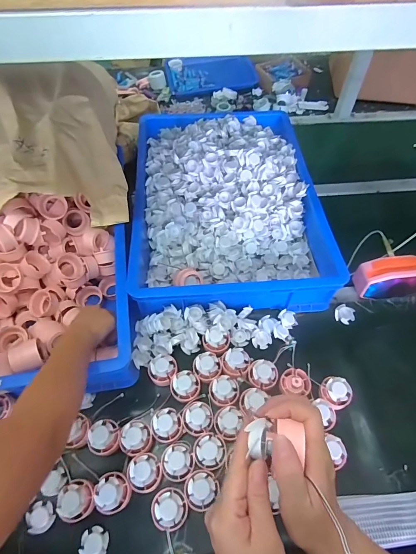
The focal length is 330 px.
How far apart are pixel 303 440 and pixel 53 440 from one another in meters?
0.246

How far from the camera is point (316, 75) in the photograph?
1264 millimetres

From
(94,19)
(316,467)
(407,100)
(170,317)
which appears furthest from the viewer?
(407,100)

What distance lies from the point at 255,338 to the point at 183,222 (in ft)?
0.978

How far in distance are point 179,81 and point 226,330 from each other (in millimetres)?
994

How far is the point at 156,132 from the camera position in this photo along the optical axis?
3.017 feet

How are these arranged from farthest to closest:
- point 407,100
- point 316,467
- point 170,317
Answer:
point 407,100 → point 170,317 → point 316,467

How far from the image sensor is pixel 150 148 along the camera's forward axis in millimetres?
831

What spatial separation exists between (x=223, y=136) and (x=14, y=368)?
2.238ft

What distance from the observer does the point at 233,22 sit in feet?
1.042

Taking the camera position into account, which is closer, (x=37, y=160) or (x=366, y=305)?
(x=37, y=160)

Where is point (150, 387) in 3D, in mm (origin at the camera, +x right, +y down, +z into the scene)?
(-109, 210, 628)

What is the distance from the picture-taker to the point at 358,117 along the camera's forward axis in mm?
1113

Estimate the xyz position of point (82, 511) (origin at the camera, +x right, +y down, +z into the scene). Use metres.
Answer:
(-0.188, 0.352, 0.498)

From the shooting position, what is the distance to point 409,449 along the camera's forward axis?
0.558 meters

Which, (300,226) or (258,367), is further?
(300,226)

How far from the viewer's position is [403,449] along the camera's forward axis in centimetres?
55.6

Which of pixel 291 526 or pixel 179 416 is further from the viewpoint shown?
pixel 179 416

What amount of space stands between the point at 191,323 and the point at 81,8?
1.594 ft

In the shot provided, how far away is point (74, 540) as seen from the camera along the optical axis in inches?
19.08

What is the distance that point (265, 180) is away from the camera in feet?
2.471

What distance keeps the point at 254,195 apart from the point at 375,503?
22.99 inches

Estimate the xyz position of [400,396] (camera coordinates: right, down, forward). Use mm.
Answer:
(357, 222, 615)
